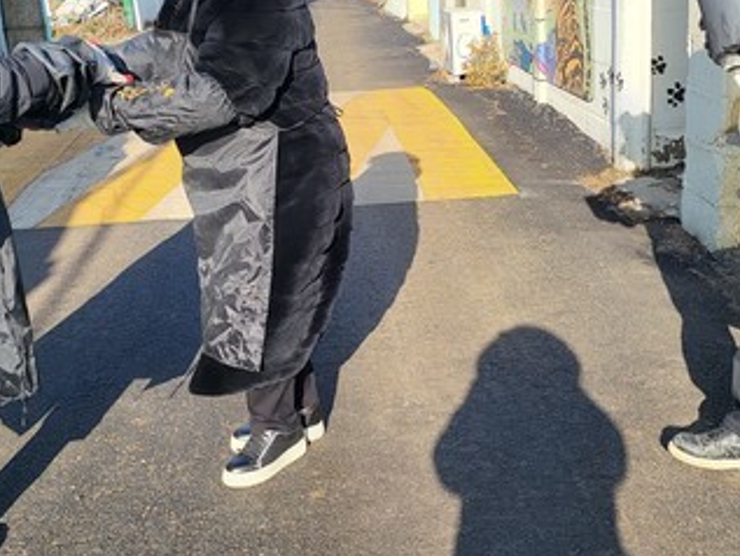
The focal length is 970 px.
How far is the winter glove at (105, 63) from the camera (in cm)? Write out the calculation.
Edges: (80, 39), (126, 85)
Physical size ≈ 14.9 cm
Size in pixels = sqrt((126 - 80)^2 + (85 - 39)^2) = 65 px
Depth = focal length * physical size / size in pixels = 970 * 14.9 / 65 = 222.4 cm
